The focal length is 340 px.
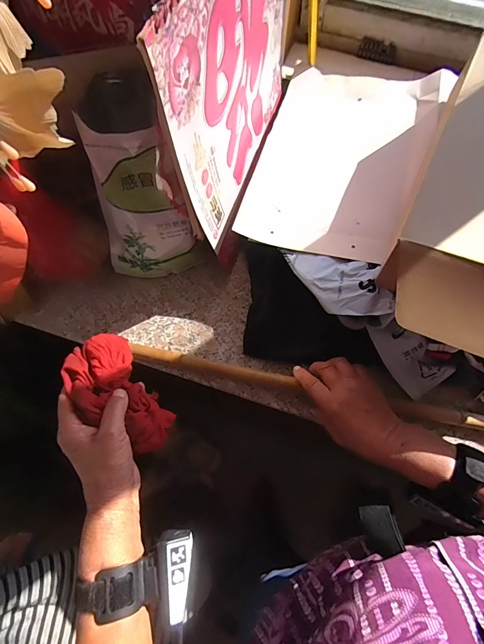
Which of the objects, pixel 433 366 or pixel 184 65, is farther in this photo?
pixel 433 366

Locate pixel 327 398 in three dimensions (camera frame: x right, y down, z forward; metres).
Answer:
(0.098, 0.088, 0.396)

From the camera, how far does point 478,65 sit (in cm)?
40.4

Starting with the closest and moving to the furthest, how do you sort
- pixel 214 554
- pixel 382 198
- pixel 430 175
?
pixel 382 198 → pixel 430 175 → pixel 214 554

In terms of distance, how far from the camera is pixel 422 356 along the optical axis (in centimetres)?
45.8

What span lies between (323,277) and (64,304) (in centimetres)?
37.6

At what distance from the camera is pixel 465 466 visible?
329 millimetres

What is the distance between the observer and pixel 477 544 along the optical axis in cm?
29.2

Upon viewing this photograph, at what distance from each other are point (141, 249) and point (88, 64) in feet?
0.66

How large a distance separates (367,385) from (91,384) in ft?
1.02

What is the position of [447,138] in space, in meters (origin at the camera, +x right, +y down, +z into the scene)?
(0.313, -0.280, 0.522)

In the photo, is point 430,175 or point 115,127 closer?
point 115,127

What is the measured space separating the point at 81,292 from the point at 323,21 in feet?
1.99

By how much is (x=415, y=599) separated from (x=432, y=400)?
31.3 centimetres

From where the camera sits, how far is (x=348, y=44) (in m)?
0.60

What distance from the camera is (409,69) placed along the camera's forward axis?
0.59 metres

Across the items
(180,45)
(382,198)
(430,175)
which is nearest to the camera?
(180,45)

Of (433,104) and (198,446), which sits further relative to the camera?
(198,446)

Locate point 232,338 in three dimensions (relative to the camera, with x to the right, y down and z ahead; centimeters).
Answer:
(-1.4, 2.4, 50.2)

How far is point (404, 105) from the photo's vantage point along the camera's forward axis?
0.54 m

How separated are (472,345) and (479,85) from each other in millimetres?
311

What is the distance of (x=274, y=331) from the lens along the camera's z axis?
1.745 ft

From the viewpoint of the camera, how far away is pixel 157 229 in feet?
1.42
